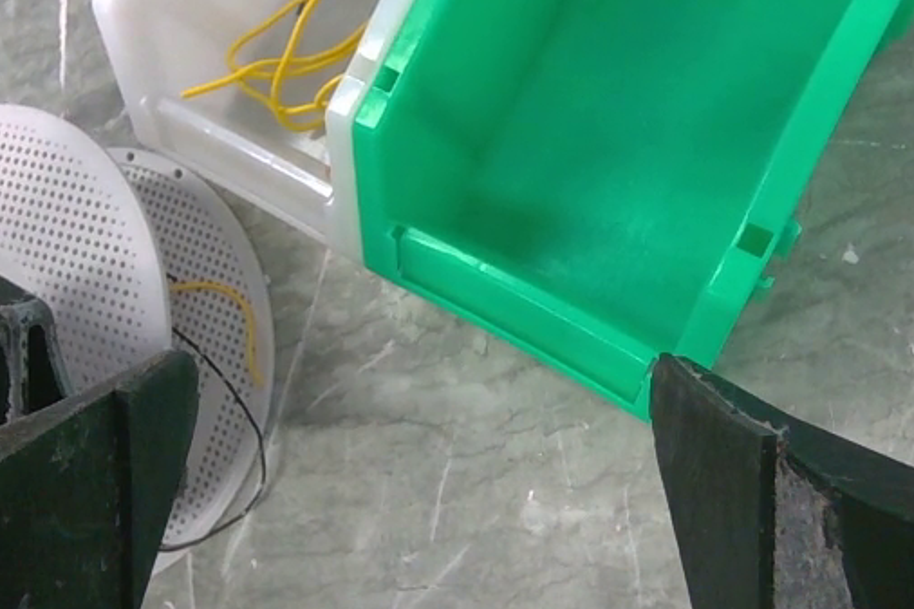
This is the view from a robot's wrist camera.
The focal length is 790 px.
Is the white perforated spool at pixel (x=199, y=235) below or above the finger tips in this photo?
above
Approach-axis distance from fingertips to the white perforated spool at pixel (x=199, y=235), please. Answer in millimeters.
approximately 154mm
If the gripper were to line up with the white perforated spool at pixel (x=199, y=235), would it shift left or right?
left
